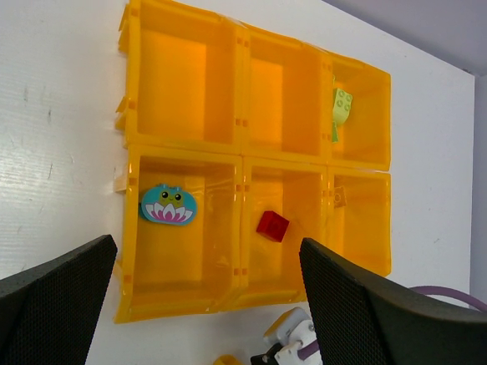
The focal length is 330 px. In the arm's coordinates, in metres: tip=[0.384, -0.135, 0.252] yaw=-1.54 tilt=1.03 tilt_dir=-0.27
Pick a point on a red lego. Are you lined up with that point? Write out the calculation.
Red lego: at (272, 227)
Spot straight below the gripper: (132, 233)
Gap right in the picture ≈ 0.189 m
Gap up in the picture ≈ 0.008 m
Picture right, in the arm's axes = (cos(yaw), sin(yaw)) = (cos(-1.54), sin(-1.54)) = (0.031, -1.000)
Picture up, in the arm's axes = (-sin(yaw), cos(yaw)) = (1.000, 0.031)
Move = gap right * picture right + gap up * picture up = 0.189 * (0.031, -1.000) + 0.008 * (1.000, 0.031) = (0.014, -0.189) m
New position = tip + move = (0.384, -0.135) + (0.014, -0.189) = (0.398, -0.324) m
Distance to move = sqrt(0.014^2 + (-0.189)^2) = 0.190 m
Lined up (within 0.02 m)? 0.190 >= 0.02, so no
